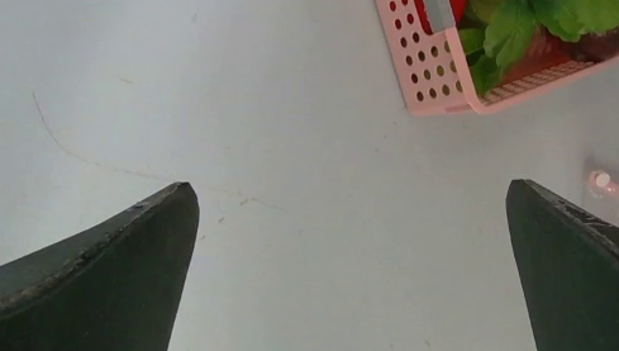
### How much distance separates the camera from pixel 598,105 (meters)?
0.578 metres

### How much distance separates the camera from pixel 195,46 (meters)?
0.356 metres

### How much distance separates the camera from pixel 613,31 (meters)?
0.417 metres

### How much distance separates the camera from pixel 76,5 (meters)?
0.321 metres

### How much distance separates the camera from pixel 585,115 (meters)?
0.566 metres

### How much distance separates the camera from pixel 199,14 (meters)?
0.358 metres

